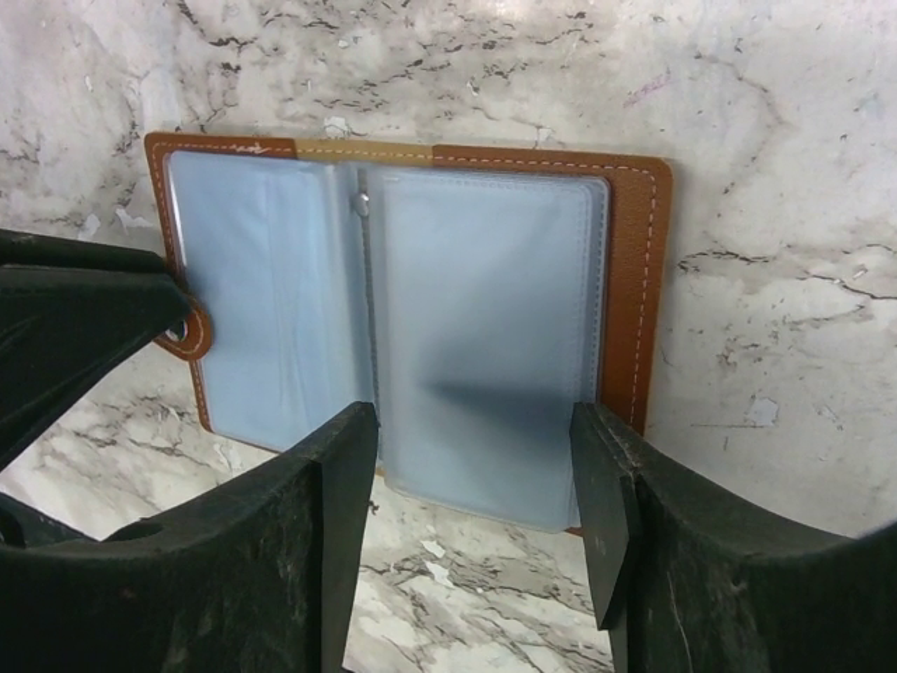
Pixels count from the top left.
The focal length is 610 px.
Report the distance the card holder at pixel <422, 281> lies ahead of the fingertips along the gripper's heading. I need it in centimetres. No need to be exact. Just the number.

3

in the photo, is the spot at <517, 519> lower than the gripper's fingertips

yes

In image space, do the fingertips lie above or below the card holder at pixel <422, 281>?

below

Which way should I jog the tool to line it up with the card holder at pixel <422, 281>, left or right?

left

